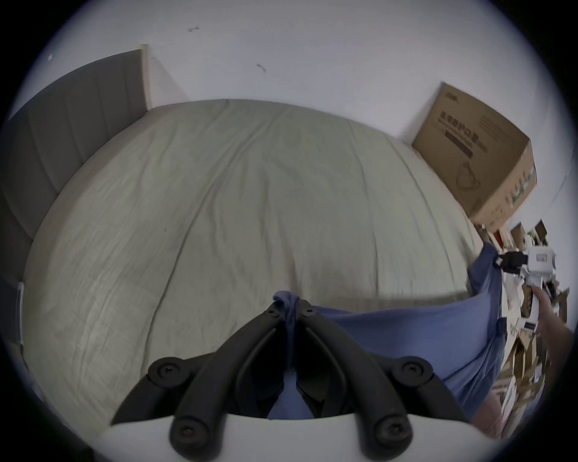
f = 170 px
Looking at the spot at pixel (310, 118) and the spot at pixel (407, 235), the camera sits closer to the spot at pixel (407, 235).
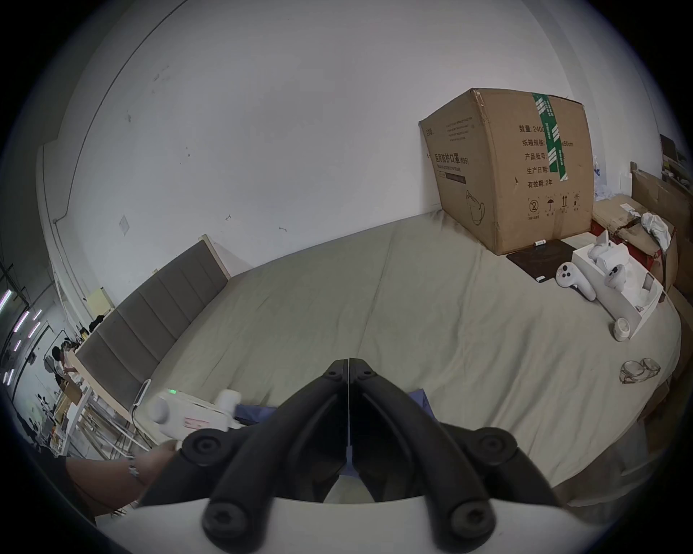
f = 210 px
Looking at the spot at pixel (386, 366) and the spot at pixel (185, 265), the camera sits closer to the spot at pixel (386, 366).
